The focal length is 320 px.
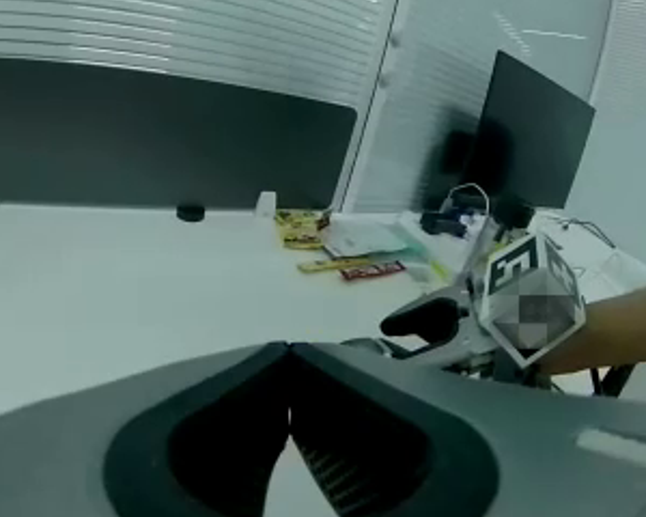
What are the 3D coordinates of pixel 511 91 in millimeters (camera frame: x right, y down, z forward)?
(475, -385, 676)

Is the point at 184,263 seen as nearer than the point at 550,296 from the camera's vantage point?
No

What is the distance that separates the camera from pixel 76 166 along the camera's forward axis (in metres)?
0.438

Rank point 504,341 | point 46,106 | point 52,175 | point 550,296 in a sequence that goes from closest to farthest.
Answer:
point 550,296 < point 504,341 < point 46,106 < point 52,175

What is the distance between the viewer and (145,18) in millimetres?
381

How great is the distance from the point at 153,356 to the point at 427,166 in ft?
2.665

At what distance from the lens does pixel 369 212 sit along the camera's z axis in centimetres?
85.4

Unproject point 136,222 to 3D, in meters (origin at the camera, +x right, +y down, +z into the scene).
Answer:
(-0.323, -0.052, 0.510)

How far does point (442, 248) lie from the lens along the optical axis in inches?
28.66

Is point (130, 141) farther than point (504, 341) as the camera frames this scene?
Yes

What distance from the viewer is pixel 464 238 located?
0.809 metres

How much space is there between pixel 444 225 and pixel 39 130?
33.04 inches

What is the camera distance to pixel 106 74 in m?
0.376

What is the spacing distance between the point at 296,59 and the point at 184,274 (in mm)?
447

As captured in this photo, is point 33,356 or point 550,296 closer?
point 550,296

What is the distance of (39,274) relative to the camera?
0.344 meters

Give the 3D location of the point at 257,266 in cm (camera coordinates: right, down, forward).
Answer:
(-10.6, 1.4, 52.3)

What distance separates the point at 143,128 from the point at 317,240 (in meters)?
0.377

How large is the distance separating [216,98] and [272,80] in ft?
0.420

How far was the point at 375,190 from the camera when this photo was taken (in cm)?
82.5

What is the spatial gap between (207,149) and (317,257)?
0.279 meters

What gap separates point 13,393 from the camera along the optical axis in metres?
0.224

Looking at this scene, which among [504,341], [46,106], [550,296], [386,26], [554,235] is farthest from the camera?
[554,235]
